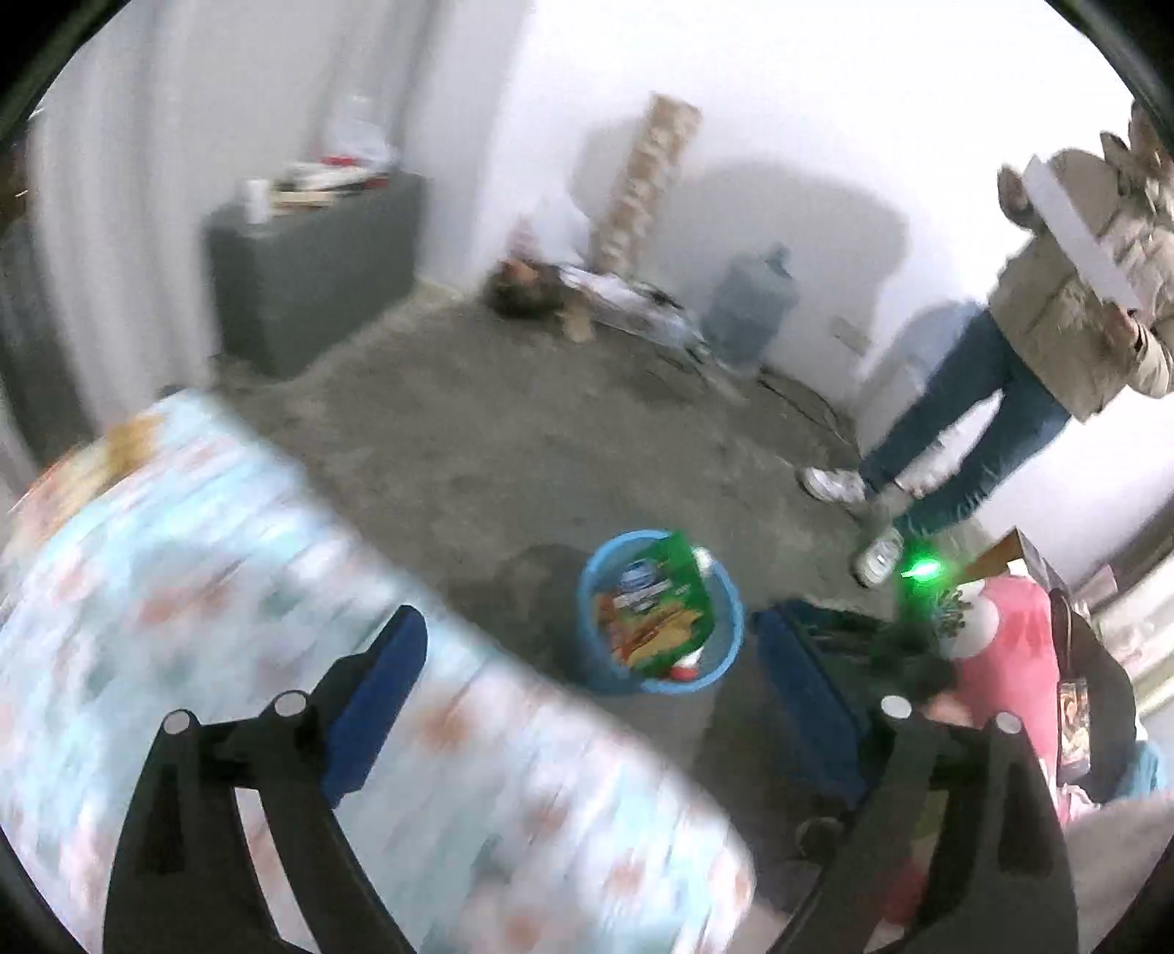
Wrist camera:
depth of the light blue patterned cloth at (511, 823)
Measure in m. 0.188 m
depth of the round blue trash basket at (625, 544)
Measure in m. 0.650 m
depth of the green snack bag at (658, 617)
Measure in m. 0.564 m
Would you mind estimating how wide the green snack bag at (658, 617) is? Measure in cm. 14.6 cm
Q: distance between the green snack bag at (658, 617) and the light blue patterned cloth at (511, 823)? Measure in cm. 39.9 cm
